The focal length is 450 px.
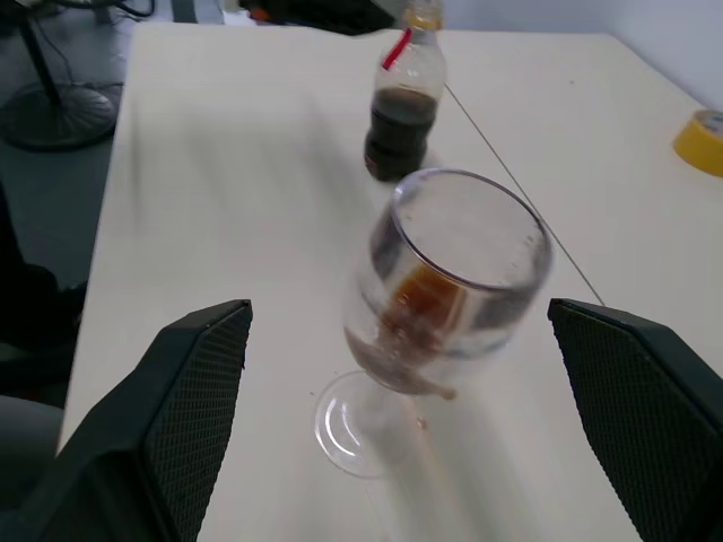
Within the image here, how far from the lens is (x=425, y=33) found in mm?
358

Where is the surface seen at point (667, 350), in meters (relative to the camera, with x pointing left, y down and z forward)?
(-0.050, 0.013, 0.071)

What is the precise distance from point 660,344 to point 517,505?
0.230 m

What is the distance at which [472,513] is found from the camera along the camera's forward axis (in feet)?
0.839

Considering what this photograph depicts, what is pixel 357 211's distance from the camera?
0.399 metres

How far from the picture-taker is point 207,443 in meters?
0.074

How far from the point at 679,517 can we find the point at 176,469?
0.236ft

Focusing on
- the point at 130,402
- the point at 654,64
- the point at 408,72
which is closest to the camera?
the point at 130,402

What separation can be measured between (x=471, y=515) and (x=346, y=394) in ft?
0.331

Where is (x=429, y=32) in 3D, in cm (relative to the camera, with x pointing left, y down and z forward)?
(-6.0, -19.3, 36.1)

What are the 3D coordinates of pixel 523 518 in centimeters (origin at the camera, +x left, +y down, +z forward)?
(-9.6, 14.3, 25.6)

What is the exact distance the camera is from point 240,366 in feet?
0.312

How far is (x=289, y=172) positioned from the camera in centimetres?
42.3

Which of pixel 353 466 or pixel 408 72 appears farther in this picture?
pixel 408 72

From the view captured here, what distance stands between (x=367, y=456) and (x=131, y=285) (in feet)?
0.682

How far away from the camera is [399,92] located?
37.2cm

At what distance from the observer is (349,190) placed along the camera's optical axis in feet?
1.367

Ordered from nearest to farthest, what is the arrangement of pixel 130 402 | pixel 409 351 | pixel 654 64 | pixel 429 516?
1. pixel 130 402
2. pixel 409 351
3. pixel 429 516
4. pixel 654 64

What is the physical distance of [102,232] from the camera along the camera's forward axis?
355 mm

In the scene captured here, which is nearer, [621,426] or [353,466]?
[621,426]

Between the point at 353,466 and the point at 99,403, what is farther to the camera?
the point at 353,466

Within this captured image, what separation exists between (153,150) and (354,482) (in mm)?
344

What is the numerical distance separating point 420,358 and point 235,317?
0.094 metres
